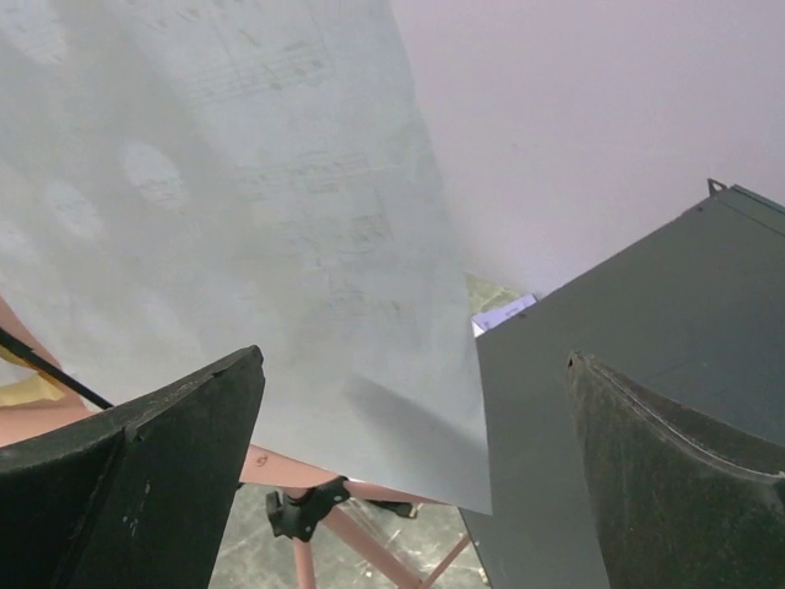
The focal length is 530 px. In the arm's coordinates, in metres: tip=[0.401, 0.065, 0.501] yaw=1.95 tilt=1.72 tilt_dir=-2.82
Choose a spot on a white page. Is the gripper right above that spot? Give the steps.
White page: pixel (168, 158)
Spot straight below the gripper: (412, 358)
Gap right in the picture ≈ -0.043 m
Gap up in the picture ≈ 0.030 m
Picture right, in the arm's axes = (cos(yaw), sin(yaw)) = (cos(1.95), sin(1.95)) = (-0.370, 0.929)
Picture up, in the arm's axes = (-sin(yaw), cos(yaw)) = (-0.929, -0.370)
Move = gap right * picture right + gap up * picture up = -0.043 * (-0.370, 0.929) + 0.030 * (-0.929, -0.370) = (-0.012, -0.051) m
Target = tip + move = (0.401, 0.065) + (-0.012, -0.051) = (0.389, 0.014) m
Length of the move = sqrt((-0.012)^2 + (-0.051)^2) = 0.052 m
Lined up (within 0.02 m)? 0.052 >= 0.02, so no
